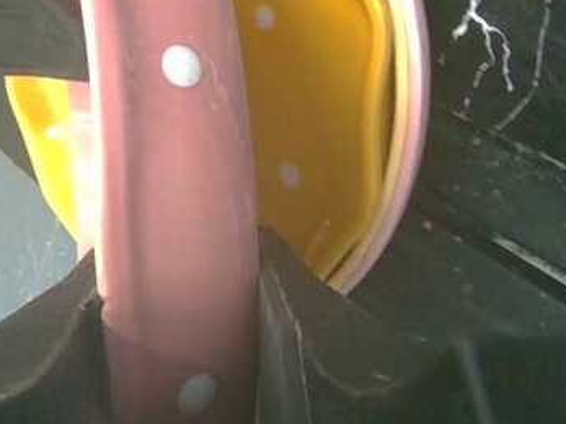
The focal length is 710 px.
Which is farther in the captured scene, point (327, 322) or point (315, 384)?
point (327, 322)

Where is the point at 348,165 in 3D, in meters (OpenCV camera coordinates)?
(0.018, -0.014, 0.205)

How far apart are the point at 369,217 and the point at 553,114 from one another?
0.056 metres

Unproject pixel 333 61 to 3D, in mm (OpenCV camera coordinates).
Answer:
(14, -43, 203)

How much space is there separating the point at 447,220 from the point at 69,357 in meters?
0.168

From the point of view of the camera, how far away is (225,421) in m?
0.116

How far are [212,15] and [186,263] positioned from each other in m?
0.039

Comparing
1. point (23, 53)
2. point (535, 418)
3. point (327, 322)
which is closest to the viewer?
point (535, 418)

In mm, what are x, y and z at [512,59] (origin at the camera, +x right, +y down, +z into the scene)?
(62, -42, 199)

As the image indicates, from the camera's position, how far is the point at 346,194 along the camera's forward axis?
20.7 centimetres

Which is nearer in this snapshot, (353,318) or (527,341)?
(527,341)

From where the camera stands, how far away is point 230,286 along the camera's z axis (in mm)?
112

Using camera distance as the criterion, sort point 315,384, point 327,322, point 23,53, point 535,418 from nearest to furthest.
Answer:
point 535,418
point 315,384
point 327,322
point 23,53

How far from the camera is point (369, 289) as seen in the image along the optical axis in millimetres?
259

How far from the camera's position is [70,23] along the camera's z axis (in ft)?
0.708

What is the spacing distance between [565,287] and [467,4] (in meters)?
0.084

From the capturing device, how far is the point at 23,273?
460mm

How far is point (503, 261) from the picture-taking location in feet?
0.725

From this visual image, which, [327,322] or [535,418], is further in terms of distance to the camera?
[327,322]

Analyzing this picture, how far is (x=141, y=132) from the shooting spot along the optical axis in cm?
10.5

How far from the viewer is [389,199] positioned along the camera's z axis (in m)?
0.197

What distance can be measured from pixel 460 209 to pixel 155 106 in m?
0.141

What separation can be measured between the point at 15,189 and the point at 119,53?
36.3 centimetres
